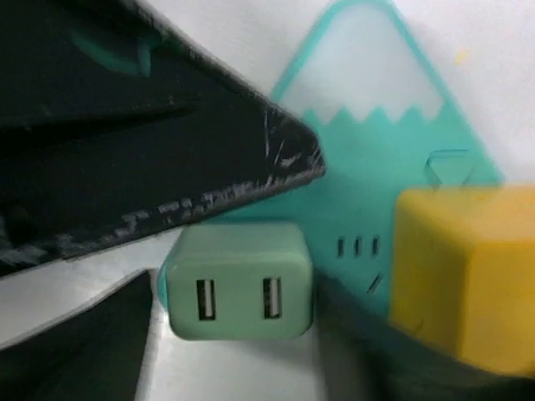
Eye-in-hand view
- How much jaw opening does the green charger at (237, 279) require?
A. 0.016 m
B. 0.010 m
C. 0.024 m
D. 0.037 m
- D.
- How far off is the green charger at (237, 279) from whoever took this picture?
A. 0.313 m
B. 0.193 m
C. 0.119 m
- C.
